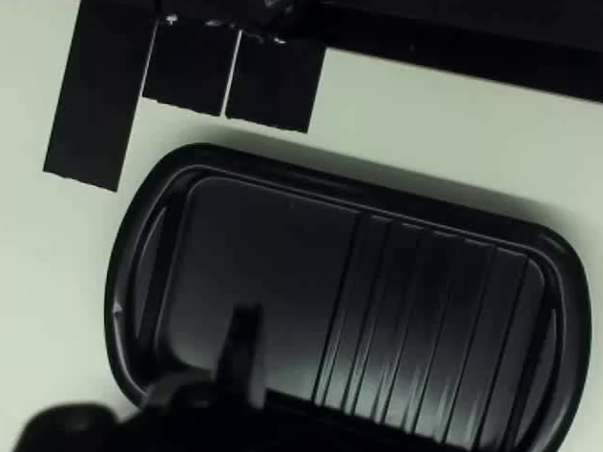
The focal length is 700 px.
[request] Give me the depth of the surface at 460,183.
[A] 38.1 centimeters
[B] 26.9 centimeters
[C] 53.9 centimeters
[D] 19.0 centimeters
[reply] A
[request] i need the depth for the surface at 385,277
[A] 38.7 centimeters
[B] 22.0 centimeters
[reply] A
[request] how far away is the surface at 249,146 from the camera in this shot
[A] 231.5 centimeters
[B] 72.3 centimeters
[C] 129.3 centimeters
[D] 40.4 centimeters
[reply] D
